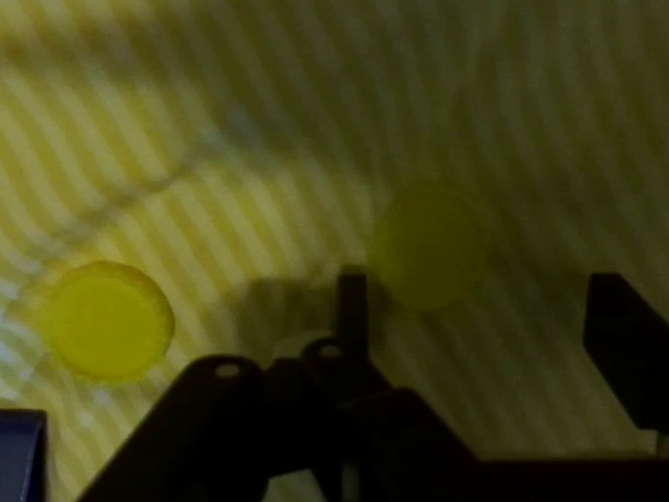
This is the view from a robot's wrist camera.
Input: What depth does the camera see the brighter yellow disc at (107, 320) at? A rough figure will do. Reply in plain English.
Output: The camera is separated from the brighter yellow disc at (107, 320) by 17 cm.
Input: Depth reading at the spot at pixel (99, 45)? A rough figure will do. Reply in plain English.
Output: In this image, the depth of the spot at pixel (99, 45) is roughly 15 cm.
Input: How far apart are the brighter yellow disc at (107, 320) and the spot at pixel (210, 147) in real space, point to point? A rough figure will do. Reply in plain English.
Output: The actual distance between the brighter yellow disc at (107, 320) and the spot at pixel (210, 147) is close to 5 cm.
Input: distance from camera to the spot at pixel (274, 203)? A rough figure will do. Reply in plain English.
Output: The camera is separated from the spot at pixel (274, 203) by 16 cm.
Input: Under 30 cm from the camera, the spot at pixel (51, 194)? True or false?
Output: true
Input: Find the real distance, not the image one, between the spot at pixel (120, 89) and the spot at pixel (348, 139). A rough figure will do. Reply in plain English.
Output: Straight-line distance, the spot at pixel (120, 89) to the spot at pixel (348, 139): 5 cm.
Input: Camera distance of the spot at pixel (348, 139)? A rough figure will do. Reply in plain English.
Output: The distance between the lens and the spot at pixel (348, 139) is 15 cm.
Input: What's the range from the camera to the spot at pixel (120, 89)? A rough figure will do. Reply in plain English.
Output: The camera is separated from the spot at pixel (120, 89) by 15 cm.
